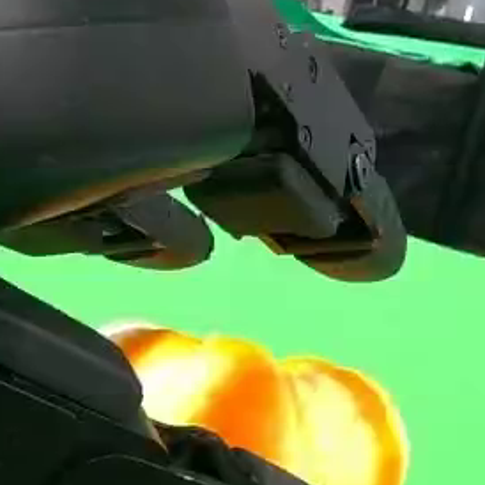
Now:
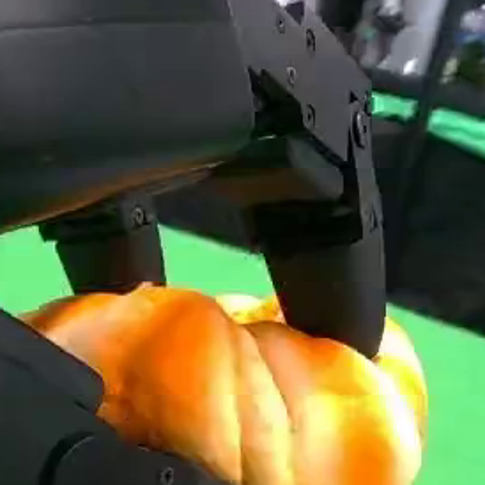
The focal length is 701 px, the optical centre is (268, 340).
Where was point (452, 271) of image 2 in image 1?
out of view
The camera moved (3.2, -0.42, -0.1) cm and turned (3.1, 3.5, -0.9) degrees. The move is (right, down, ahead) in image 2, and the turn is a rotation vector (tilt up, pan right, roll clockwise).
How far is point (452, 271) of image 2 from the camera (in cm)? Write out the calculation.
Same point in image 1: out of view, so can't triangulate
Depth by eye ≈ 88.5 cm
